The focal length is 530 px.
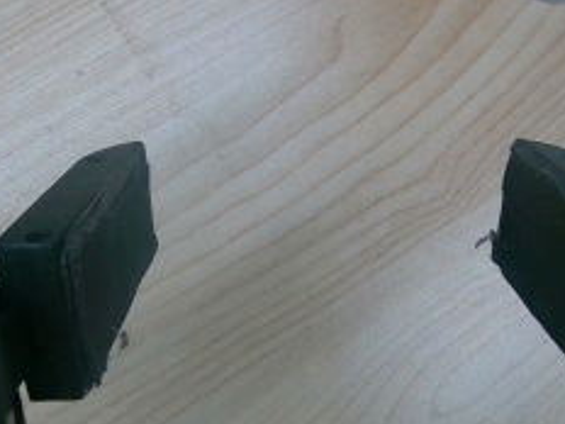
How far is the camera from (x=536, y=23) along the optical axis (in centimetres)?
20.0

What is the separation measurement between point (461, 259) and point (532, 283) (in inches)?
3.41

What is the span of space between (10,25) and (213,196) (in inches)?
3.90

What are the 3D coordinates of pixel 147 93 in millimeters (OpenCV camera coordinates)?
(-49, -43, 189)

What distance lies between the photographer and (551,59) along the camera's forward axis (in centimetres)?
19.8

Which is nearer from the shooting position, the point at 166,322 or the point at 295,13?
the point at 166,322

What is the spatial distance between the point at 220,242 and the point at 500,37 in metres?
0.131

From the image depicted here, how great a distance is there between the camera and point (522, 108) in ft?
0.635

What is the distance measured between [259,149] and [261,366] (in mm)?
73

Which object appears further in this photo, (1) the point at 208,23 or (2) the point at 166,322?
(1) the point at 208,23

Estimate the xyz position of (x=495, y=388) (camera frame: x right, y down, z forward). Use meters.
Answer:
(0.070, 0.058, 0.174)

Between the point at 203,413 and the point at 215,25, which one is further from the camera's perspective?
the point at 215,25

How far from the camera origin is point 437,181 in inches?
7.36

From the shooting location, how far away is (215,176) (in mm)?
184

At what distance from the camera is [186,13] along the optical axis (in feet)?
0.642

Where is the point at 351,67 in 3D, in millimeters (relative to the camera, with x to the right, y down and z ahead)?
(26, -54, 194)

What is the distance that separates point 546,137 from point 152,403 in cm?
16.5

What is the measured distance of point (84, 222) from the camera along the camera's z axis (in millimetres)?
79

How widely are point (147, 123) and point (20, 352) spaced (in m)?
0.122

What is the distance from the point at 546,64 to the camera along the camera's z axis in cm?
19.7

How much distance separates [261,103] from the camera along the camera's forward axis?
0.190 m
